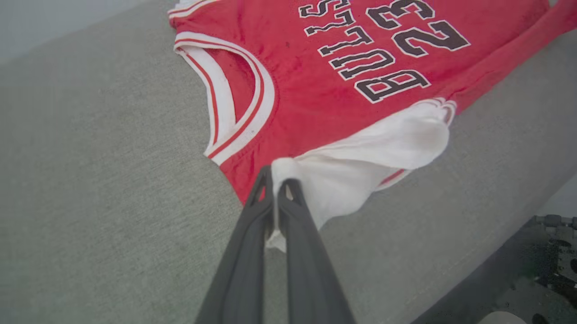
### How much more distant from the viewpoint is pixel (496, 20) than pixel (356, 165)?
12.1 centimetres

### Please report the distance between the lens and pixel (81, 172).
18.6 centimetres

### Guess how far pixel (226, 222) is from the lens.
17.0 centimetres

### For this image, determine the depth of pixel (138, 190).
17.8 centimetres

